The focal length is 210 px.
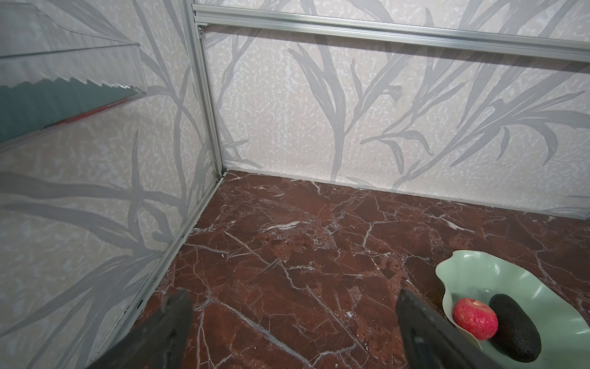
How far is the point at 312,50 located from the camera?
50.0cm

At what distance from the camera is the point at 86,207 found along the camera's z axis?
320 mm

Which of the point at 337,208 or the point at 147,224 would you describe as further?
the point at 337,208

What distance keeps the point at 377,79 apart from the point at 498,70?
266 mm

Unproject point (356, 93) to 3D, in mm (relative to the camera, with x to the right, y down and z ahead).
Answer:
(166, -221, 543)

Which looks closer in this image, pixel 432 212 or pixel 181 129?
pixel 181 129

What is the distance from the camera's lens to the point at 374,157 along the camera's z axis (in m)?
0.64

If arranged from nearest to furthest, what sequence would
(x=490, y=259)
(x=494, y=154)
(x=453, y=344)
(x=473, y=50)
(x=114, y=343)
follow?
(x=453, y=344) → (x=114, y=343) → (x=490, y=259) → (x=473, y=50) → (x=494, y=154)

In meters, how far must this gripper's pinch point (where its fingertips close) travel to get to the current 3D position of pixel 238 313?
0.34

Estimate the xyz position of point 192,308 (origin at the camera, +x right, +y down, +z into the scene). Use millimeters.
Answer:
(-183, 211, 374)

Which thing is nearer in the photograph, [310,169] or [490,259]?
[490,259]

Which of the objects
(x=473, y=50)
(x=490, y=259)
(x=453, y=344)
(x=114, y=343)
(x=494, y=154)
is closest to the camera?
(x=453, y=344)

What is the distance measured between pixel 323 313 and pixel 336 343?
4.6cm

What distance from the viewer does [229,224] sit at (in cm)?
52.0

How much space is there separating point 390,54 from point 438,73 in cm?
12.4

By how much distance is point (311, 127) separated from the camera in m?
0.61

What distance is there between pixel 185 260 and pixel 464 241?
2.206ft

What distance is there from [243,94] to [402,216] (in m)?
0.55

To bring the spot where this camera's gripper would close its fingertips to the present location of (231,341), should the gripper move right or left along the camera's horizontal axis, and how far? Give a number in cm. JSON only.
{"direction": "left", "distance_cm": 10.3}

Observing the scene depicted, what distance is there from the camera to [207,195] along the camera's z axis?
0.65 metres

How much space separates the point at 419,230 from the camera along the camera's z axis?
544 millimetres

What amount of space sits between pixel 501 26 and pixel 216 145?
0.74m

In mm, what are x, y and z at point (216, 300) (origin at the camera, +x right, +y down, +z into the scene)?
(-145, 203, 387)

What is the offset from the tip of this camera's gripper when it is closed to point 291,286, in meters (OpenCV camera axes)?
(-0.004, 0.141, 0.321)

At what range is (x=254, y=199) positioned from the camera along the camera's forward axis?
58.9cm

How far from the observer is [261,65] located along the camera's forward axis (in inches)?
20.94

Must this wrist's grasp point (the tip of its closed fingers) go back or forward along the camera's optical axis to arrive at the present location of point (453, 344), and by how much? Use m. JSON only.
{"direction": "back", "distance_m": 0.032}
